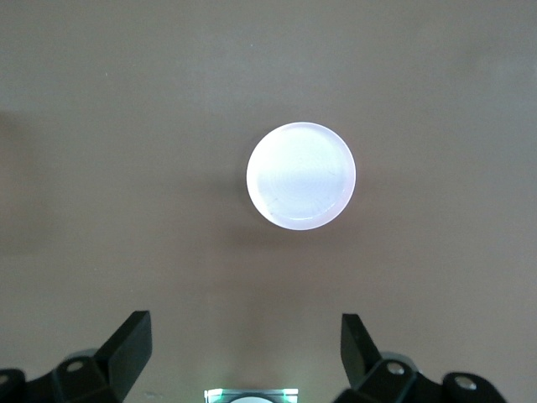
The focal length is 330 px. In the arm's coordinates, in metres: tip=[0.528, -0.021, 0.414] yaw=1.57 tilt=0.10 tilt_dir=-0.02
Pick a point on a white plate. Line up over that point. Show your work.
White plate: at (300, 172)
Where the gripper would land: (262, 186)
Error right in the image: about 0.067 m
Error up in the image: about 0.023 m
Image right, in the arm's axes = (cos(yaw), sin(yaw)) = (cos(1.57), sin(1.57)) = (0.001, 1.000)
Image up, in the arm's axes = (-sin(yaw), cos(yaw)) = (-1.000, 0.001)
Move = error right * image right + error up * image up = 0.067 * (0.001, 1.000) + 0.023 * (-1.000, 0.001) = (-0.023, 0.067) m
Target = tip + move = (0.528, -0.021) + (-0.023, 0.067) = (0.505, 0.046) m
Distance to move = sqrt((-0.023)^2 + 0.067^2) = 0.071 m
Lined up to begin with (within 0.02 m)? 0.071 >= 0.02, so no
